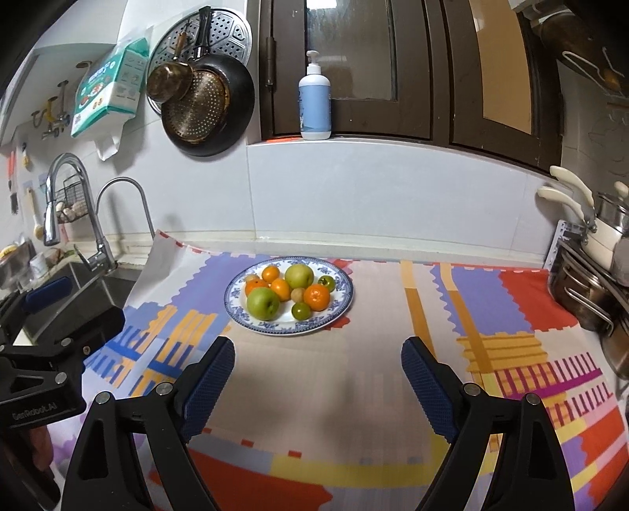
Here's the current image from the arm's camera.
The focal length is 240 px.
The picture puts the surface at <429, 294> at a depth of 0.403 m.
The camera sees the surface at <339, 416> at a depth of 0.224 m.
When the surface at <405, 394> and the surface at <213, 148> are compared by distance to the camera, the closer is the surface at <405, 394>.
